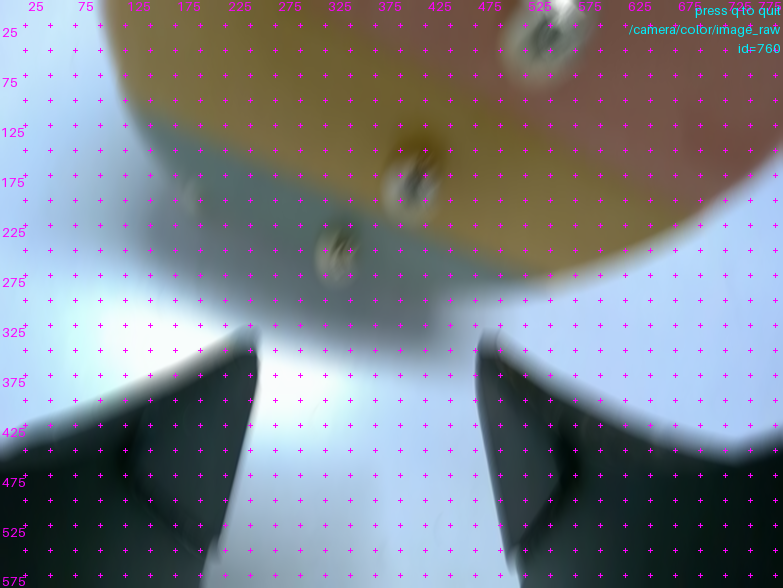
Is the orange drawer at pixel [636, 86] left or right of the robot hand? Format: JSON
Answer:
{"answer": "right"}
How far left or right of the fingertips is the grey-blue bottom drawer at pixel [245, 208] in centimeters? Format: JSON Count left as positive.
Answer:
{"left_cm": 6.1}
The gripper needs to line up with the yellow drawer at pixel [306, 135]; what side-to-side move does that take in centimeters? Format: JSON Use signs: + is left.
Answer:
{"left_cm": 2.1}
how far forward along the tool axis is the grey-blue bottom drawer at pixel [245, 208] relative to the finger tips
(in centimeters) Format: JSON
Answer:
{"answer_cm": 9.8}
